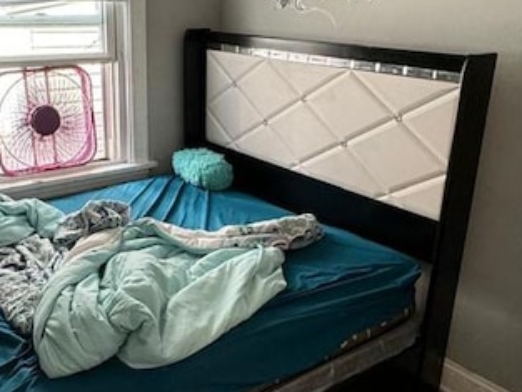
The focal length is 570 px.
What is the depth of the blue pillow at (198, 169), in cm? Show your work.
Opposite edges: (171, 161), (233, 176)
Actual size ≈ 32.5 cm
Size in the image = sqrt((233 - 171)^2 + (176 - 161)^2) = 64 px
Distance from the camera = focal length * actual size / size in the image = 570 * 32.5 / 64 = 289.5 cm
